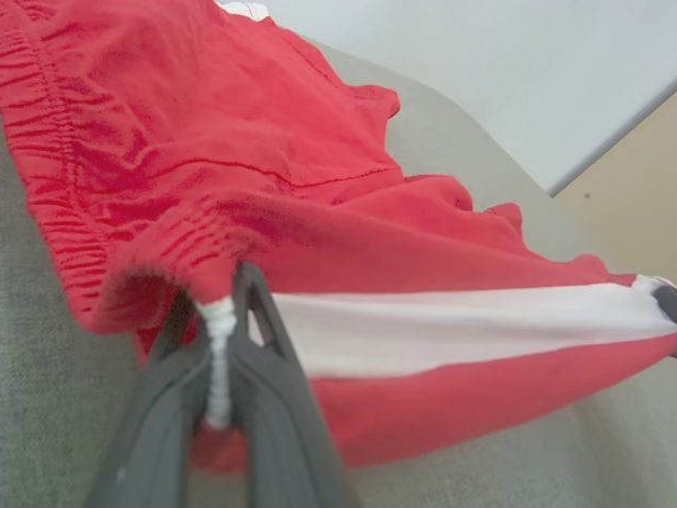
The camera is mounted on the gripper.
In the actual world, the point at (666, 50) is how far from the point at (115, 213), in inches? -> 51.3
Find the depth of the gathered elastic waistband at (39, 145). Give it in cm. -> 14.4
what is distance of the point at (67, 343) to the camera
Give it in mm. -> 135
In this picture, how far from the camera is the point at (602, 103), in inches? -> 48.1
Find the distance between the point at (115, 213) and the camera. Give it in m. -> 0.150
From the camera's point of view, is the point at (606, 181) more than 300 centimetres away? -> Nope.
